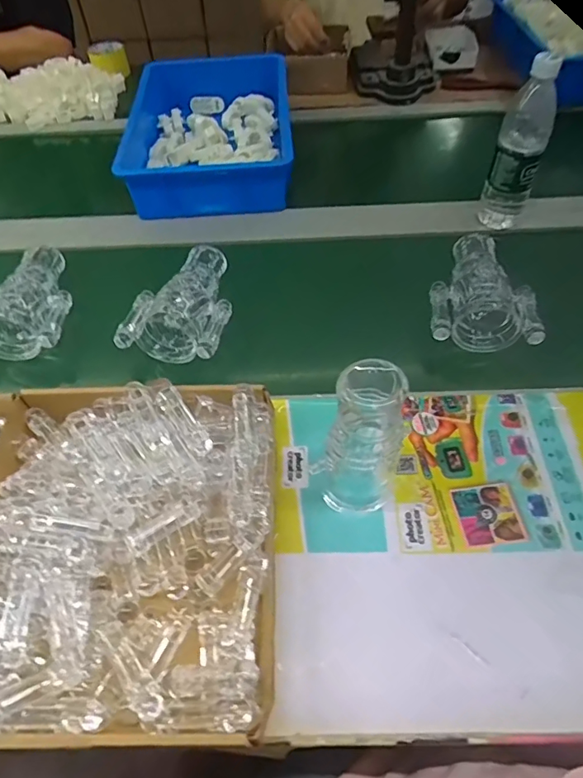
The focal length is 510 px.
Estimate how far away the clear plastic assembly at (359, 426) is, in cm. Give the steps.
Edge pixels: (379, 359), (342, 512)
Actual span: about 14.1 cm
Span in the image = sqrt((379 - 342)^2 + (512 - 359)^2) = 157 px
Depth = focal length * actual span / span in the image = 510 * 14.1 / 157 = 45.8 cm
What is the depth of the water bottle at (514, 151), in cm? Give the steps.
Edge pixels: (552, 54), (491, 229)
Actual span: about 24.9 cm
Span in the image = sqrt((552 - 491)^2 + (229 - 54)^2) = 185 px
Depth = focal length * actual span / span in the image = 510 * 24.9 / 185 = 68.6 cm
